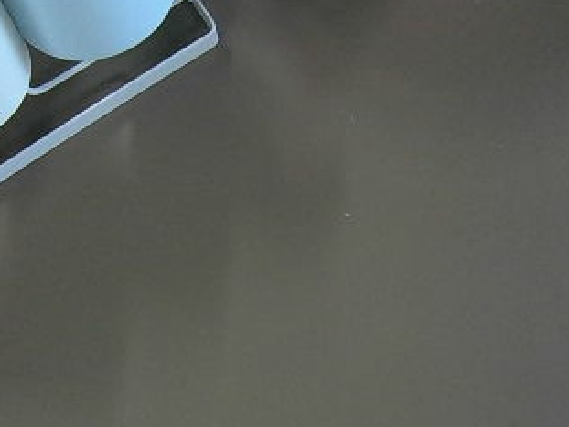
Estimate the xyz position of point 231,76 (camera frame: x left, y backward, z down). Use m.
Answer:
(0.028, -0.464, -0.072)

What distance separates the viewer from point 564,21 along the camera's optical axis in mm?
467

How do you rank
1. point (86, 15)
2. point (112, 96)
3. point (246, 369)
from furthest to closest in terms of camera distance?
point (112, 96) → point (246, 369) → point (86, 15)

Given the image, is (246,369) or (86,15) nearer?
(86,15)

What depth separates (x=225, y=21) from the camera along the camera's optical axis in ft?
1.55

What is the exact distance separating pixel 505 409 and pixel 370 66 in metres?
0.19

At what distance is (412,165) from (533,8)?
111 millimetres

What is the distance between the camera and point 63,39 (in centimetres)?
36.5

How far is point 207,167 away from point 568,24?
208 mm

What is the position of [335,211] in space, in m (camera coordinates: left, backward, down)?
(-0.027, -0.444, -0.001)

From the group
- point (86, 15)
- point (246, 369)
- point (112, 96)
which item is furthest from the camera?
point (112, 96)

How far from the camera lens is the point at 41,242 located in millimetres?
443

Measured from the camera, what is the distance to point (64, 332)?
431mm

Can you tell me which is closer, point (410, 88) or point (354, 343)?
point (354, 343)

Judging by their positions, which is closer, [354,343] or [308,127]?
[354,343]

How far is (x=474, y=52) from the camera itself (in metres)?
0.46

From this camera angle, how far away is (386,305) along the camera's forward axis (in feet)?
1.41

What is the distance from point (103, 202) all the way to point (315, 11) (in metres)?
0.15

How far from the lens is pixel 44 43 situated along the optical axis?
37.0 cm

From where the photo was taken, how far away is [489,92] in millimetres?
458

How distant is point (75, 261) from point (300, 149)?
0.426ft

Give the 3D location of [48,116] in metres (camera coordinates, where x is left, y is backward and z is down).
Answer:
(0.123, -0.457, -0.050)

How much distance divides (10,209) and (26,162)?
1.03 inches
